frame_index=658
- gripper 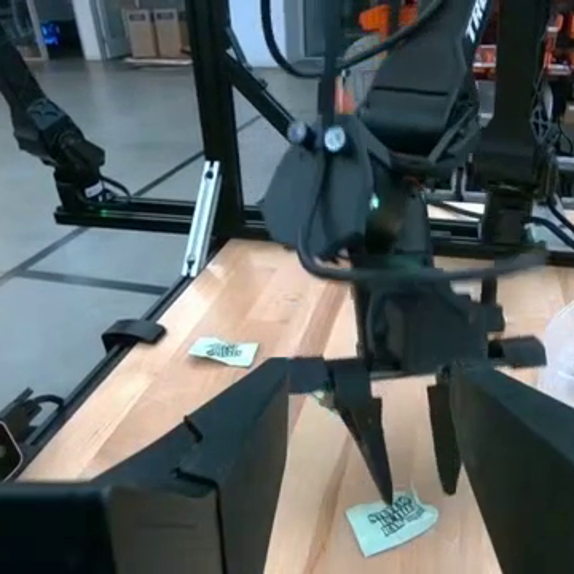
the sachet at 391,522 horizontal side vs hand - right
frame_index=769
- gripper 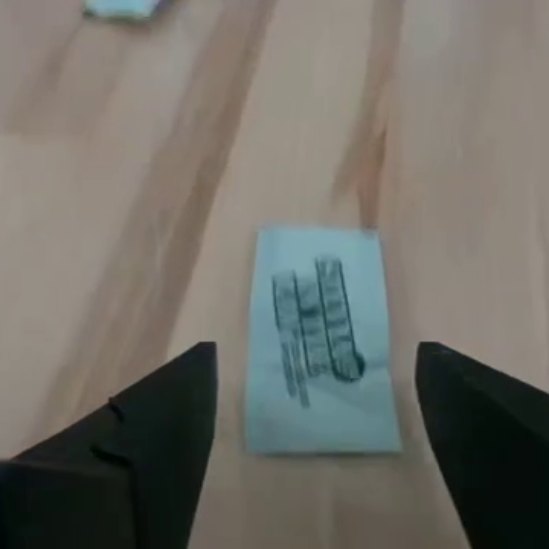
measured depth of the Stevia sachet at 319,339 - 0.124 m
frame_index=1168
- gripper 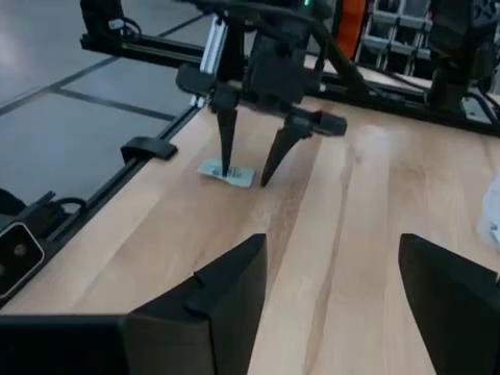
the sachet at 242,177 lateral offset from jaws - 0.076 m left
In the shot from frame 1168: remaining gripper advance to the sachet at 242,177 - 0.268 m
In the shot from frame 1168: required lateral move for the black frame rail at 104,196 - left
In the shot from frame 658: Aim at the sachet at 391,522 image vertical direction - down
